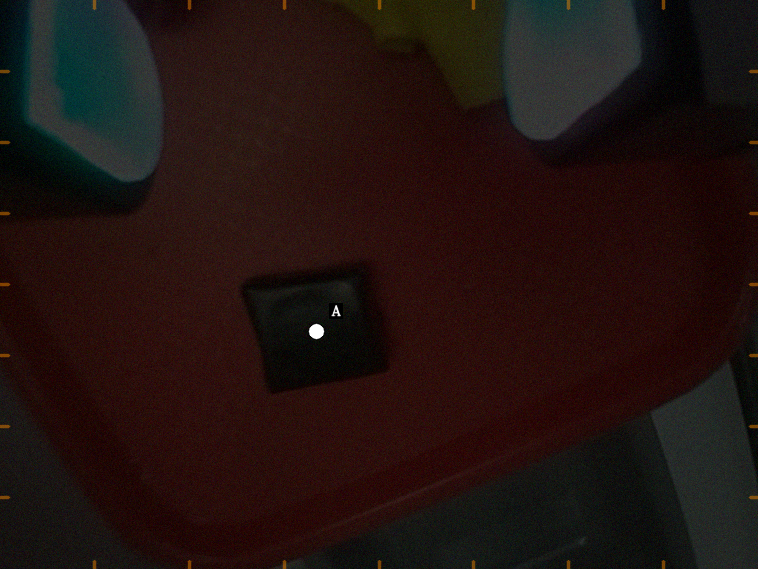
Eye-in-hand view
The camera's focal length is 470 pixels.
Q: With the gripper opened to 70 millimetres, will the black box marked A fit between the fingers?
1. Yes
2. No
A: 1. Yes
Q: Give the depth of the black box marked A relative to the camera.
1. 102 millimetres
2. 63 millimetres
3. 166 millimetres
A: 3. 166 millimetres
